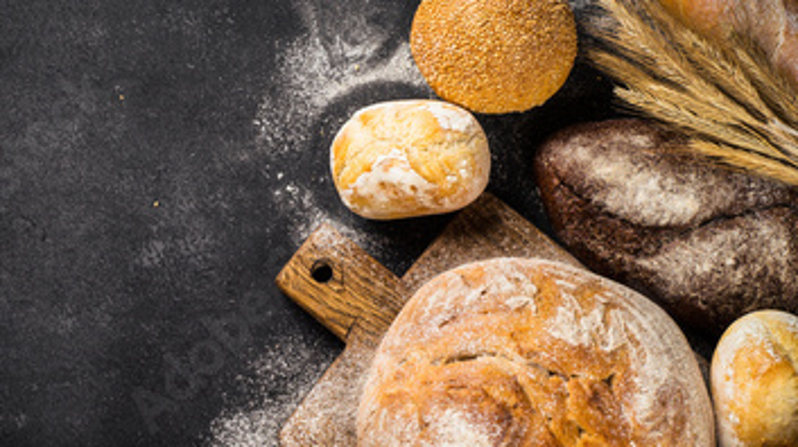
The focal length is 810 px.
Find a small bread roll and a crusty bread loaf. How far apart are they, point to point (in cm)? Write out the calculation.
Small bread roll: pixel (493, 37), depth ≈ 53.2 cm
Crusty bread loaf: pixel (534, 436), depth ≈ 44.7 cm
Gap in the image plane ≈ 24.8 cm
Depth gap = 53.2 - 44.7 = 8.5 cm
Straight-line distance = √(gap in the image plane² + depth gap²) = √(24.8² + 8.5²) = 26.2 cm
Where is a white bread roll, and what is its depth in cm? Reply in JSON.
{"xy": [772, 391], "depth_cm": 50.2}
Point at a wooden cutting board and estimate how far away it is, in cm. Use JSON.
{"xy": [374, 312], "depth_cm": 58.1}
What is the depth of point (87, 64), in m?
0.634
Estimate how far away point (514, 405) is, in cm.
44.8
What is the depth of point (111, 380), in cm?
62.7
